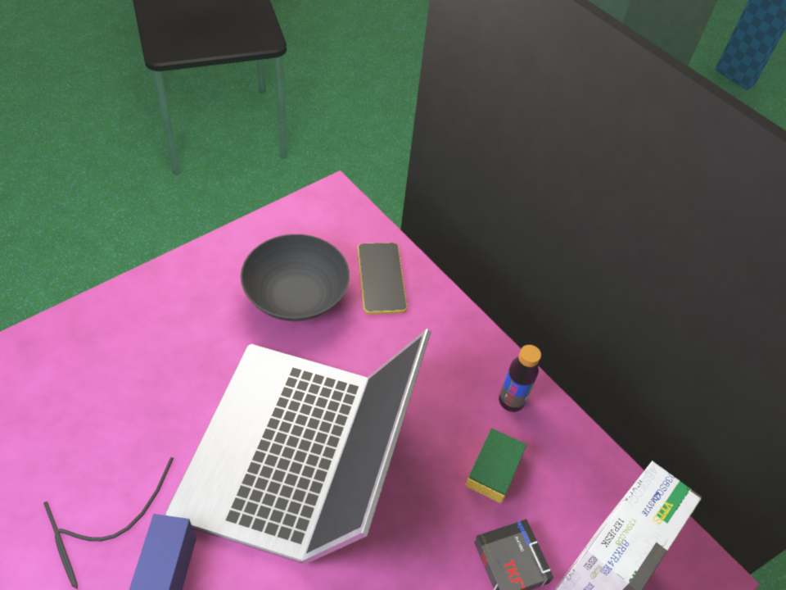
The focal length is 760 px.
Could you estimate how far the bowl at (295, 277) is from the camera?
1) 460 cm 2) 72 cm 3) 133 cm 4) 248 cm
3) 133 cm
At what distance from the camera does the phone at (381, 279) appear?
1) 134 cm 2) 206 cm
1) 134 cm
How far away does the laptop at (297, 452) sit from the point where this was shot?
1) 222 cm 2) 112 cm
2) 112 cm
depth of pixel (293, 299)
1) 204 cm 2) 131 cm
2) 131 cm
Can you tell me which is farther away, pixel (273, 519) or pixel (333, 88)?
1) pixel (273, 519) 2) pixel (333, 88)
2) pixel (333, 88)
